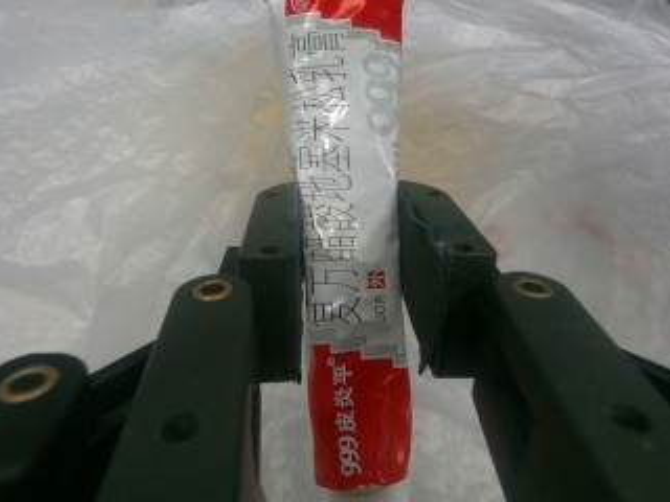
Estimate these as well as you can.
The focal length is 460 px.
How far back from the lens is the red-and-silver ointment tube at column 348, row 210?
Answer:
Maybe 10.0 centimetres.
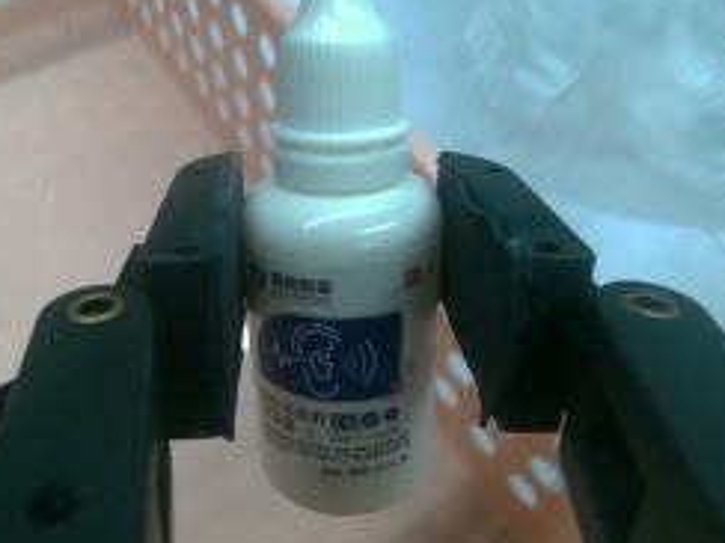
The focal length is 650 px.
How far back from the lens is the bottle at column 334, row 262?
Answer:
Maybe 9.2 centimetres.
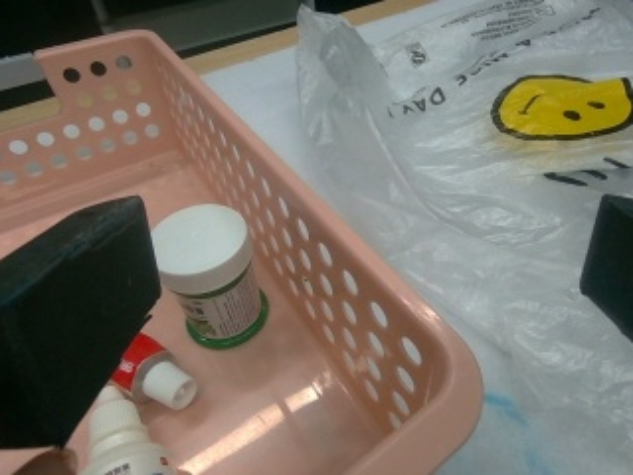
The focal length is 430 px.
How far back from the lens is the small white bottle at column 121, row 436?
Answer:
Maybe 15.4 centimetres.
